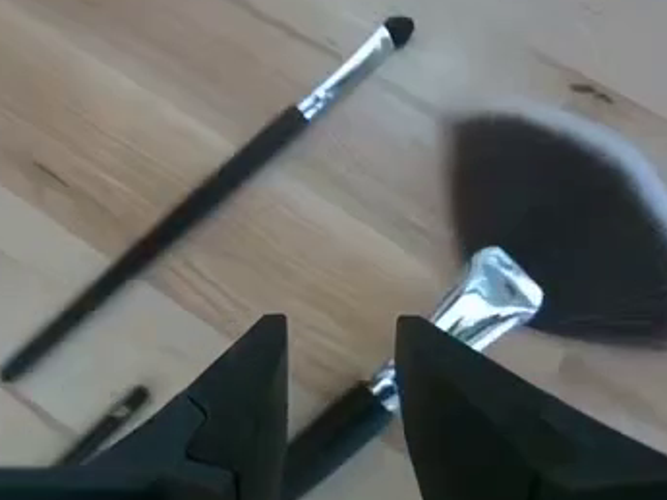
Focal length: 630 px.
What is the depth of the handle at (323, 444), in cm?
14.4
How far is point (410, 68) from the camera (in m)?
0.162
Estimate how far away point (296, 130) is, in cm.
16.3
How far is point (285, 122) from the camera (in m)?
0.163
